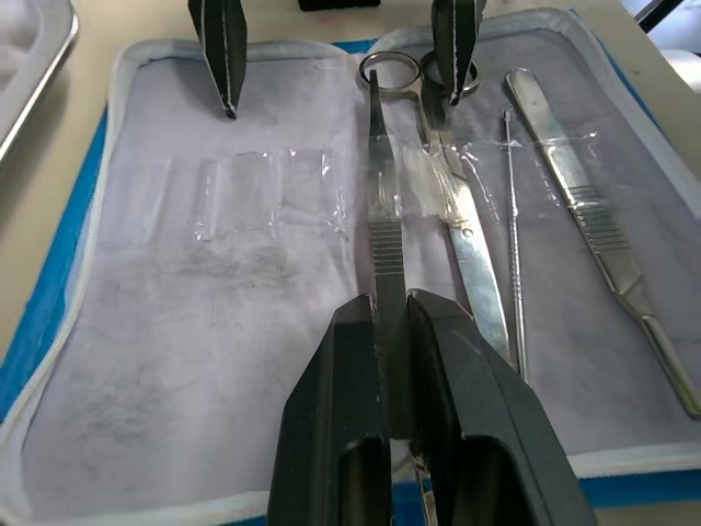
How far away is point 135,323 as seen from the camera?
0.10 meters

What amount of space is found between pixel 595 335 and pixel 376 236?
2.27 inches

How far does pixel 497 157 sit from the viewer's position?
0.13 metres

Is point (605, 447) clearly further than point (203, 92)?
No

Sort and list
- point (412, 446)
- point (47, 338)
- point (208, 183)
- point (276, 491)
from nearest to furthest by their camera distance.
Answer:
point (276, 491) < point (412, 446) < point (47, 338) < point (208, 183)

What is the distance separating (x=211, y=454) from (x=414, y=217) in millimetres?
77

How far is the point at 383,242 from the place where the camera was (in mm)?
109

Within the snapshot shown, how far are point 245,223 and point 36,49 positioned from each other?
0.10 m

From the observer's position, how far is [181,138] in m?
0.14

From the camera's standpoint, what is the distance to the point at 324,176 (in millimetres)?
130

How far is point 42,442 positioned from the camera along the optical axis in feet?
0.29

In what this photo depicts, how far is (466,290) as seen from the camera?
0.359ft

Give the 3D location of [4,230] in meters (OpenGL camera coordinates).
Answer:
(-0.113, 0.010, -0.139)

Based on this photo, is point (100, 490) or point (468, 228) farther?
point (468, 228)

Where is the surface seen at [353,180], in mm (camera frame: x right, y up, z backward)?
(0, 24, -129)

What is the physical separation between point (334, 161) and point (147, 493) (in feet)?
0.32

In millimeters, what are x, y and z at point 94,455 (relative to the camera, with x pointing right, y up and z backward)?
(-53, -40, -87)

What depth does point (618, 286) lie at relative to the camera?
0.351ft

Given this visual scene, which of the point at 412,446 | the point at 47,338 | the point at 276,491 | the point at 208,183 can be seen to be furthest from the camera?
the point at 208,183

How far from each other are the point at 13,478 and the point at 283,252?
0.07 metres

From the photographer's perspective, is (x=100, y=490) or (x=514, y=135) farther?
(x=514, y=135)

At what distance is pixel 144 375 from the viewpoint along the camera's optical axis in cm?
9.6
